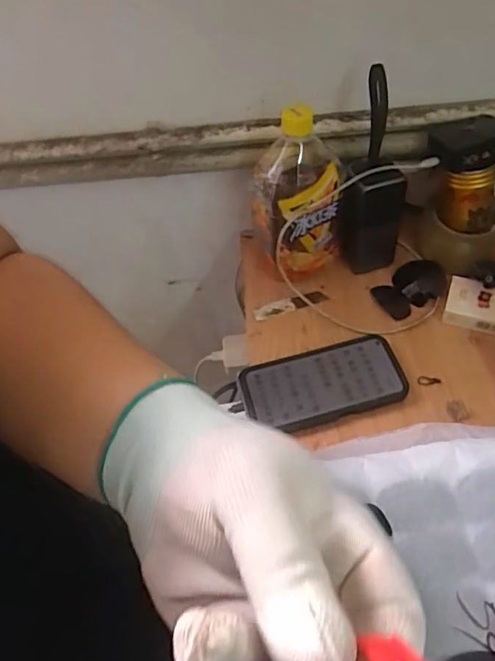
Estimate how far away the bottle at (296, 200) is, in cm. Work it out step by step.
Edges: (303, 104), (289, 276)
Physical span across the view ≈ 18.8 cm
Apparent span = √((303 − 289)² + (276 − 104)²) = 173 px
Focal length ≈ 540 px
Depth = focal length × physical span ÷ apparent span = 540 × 18.8 ÷ 173 = 58.7 cm
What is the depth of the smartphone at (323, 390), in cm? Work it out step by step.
Edges: (243, 408), (400, 365)
Physical span across the view ≈ 16.5 cm
Apparent span = √((400 − 243)² + (408 − 365)²) = 163 px
Depth = focal length × physical span ÷ apparent span = 540 × 16.5 ÷ 163 = 54.7 cm
